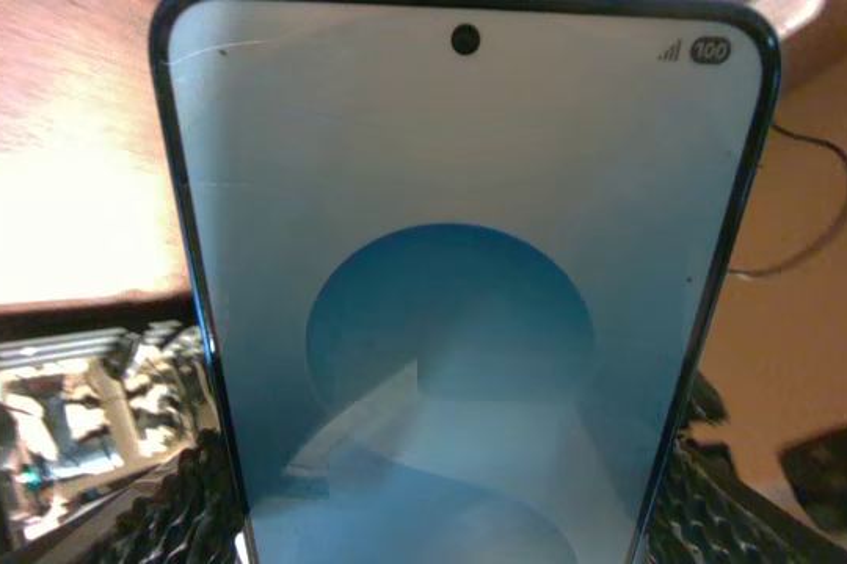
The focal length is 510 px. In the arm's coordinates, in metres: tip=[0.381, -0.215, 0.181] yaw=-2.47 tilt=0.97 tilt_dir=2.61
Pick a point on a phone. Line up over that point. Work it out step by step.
Phone: at (463, 165)
Where the gripper would land: (450, 463)
Error right in the image ≈ 0.020 m
Error up in the image ≈ 0.040 m
Image right, in the arm's axes = (cos(yaw), sin(yaw)) = (cos(-2.47), sin(-2.47)) = (-0.783, -0.622)
Image up, in the arm's axes = (-sin(yaw), cos(yaw)) = (0.622, -0.783)
Move = error right × image right + error up × image up = 0.020 × (-0.783, -0.622) + 0.040 × (0.622, -0.783) = (0.009, -0.044) m
Goal = tip + move = (0.381, -0.215) + (0.009, -0.044) = (0.390, -0.259) m
Length of the move = √(0.009² + (-0.044)²) = 0.045 m
Already lined up (within 0.02 m)? 0.045 ≥ 0.02, so no
